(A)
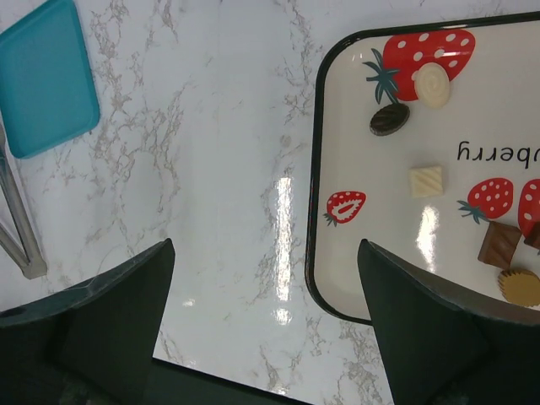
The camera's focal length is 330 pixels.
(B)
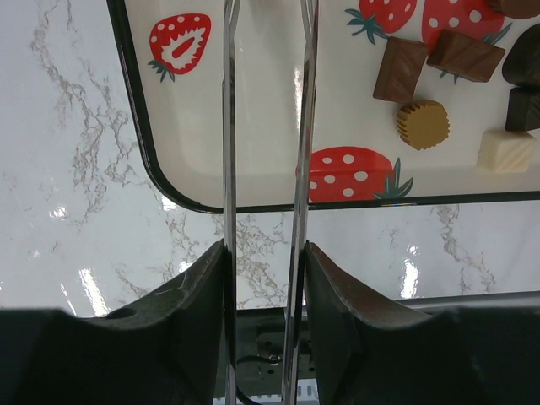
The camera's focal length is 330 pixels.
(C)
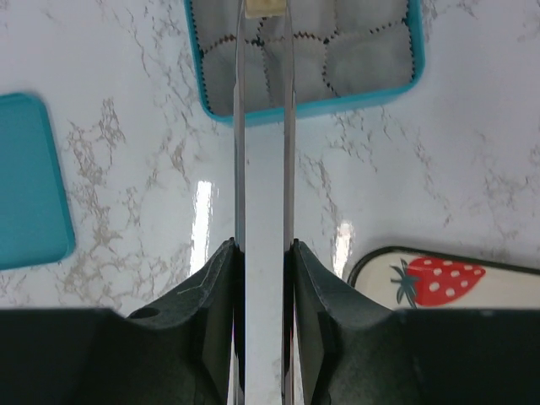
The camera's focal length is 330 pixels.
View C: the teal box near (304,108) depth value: 27.0 centimetres
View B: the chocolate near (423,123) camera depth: 19.8 centimetres
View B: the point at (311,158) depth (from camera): 22.7 centimetres
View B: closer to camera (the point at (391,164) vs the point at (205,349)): the point at (205,349)
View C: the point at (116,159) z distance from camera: 34.9 centimetres
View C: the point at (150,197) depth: 35.0 centimetres
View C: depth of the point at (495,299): 32.3 centimetres
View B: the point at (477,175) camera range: 23.1 centimetres
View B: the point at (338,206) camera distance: 23.1 centimetres
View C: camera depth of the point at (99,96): 34.3 centimetres
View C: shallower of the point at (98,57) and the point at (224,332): the point at (224,332)
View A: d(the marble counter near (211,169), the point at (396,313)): 30.2 centimetres
